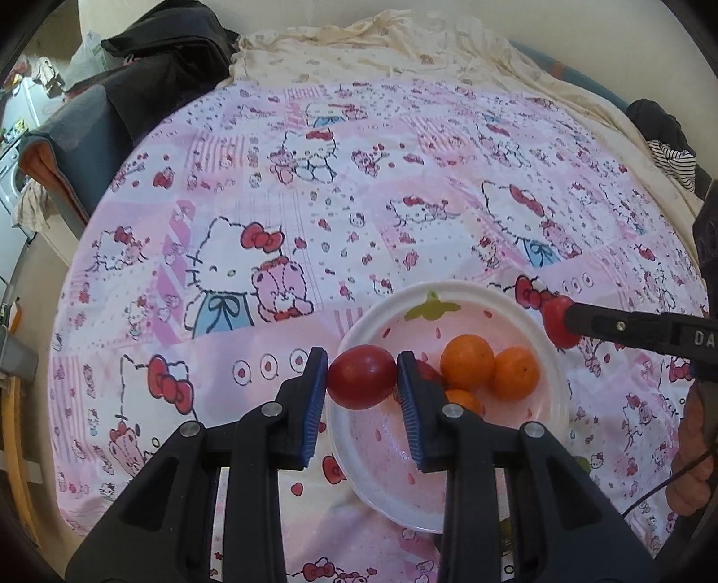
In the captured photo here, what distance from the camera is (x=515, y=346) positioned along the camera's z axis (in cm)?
19.2

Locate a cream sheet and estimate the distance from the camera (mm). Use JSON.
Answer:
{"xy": [382, 50], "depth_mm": 791}

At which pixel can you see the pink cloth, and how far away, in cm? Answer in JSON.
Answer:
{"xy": [314, 224], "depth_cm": 26.1}

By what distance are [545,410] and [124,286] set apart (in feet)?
1.254

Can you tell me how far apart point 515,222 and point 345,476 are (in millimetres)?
305

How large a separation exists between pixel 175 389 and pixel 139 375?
0.036 meters

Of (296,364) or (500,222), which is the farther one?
(500,222)

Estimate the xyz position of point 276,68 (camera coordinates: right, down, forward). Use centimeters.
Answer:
(-26.5, -68.4, 63.3)

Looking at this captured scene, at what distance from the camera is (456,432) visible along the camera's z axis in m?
0.068

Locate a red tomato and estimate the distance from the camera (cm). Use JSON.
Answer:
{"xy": [361, 377], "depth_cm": 11.1}

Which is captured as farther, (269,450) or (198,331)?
(198,331)

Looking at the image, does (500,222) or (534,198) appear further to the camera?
(534,198)

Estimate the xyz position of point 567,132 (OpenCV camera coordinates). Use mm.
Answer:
(545, -408, 488)

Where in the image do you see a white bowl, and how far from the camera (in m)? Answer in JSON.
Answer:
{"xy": [449, 296], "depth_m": 0.225}

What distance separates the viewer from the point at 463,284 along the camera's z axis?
0.224 metres

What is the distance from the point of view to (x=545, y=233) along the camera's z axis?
0.276 metres

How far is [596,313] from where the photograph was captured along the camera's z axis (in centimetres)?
11.5

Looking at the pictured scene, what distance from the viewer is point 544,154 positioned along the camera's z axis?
0.390 metres

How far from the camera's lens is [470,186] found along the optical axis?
12.40 inches

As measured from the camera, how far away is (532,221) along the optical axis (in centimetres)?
28.6

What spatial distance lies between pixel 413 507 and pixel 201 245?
0.922 ft
